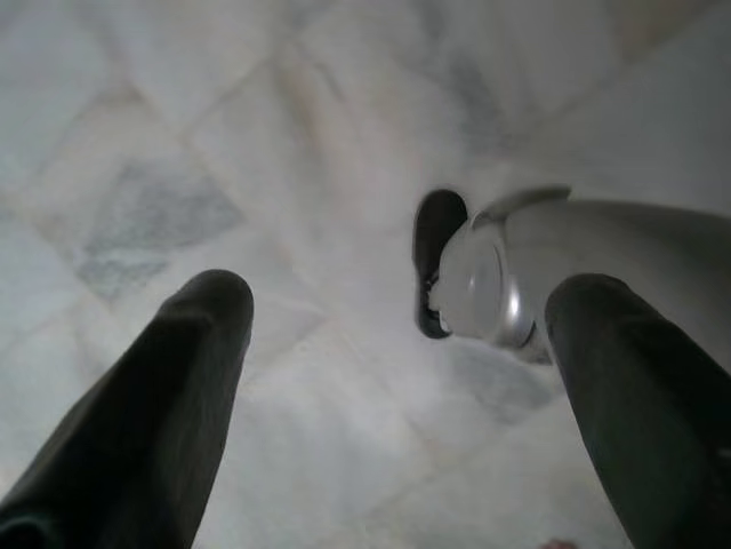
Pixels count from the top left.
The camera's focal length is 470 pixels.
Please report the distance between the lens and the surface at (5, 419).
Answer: Around 68.2 cm
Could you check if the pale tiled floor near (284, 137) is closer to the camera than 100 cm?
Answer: Yep
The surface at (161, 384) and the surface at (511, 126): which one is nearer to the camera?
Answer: The surface at (161, 384)
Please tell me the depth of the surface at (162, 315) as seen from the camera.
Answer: Around 7.9 cm
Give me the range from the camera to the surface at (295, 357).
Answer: Around 64.5 cm
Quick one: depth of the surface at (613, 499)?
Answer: Around 7.6 cm
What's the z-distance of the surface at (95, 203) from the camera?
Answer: Around 62.5 cm
